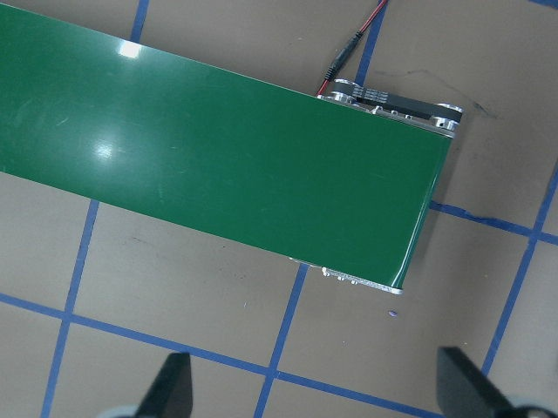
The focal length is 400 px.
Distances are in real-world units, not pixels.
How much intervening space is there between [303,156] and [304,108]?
4.3 cm

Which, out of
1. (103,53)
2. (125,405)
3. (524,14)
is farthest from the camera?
(125,405)

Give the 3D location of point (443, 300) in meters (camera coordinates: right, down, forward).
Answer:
(0.181, 0.104, 0.455)

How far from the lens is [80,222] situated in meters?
0.448

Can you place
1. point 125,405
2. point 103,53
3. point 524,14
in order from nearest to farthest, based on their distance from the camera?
point 103,53 < point 524,14 < point 125,405

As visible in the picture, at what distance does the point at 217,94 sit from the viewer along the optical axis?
1.195ft

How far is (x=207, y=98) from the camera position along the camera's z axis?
0.365m

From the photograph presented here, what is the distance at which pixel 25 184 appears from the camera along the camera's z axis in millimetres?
444

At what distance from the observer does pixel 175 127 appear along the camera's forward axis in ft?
1.205

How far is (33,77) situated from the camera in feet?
1.191

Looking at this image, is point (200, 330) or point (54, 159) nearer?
point (54, 159)

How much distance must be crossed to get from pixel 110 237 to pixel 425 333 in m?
0.372

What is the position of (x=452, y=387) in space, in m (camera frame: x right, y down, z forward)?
(0.055, 0.059, 0.131)

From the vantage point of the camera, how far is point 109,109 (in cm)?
36.6

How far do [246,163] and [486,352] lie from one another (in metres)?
0.351

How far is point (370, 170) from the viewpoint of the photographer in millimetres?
371

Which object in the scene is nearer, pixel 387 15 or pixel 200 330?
pixel 387 15

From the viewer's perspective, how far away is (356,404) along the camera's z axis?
0.470 metres

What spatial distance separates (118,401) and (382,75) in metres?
0.477

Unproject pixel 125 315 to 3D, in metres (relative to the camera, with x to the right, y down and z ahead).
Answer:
(-0.179, 0.123, 0.460)

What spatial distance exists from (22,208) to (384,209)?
39.2cm

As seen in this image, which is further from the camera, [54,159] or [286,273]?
[286,273]

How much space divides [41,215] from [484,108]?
498 millimetres
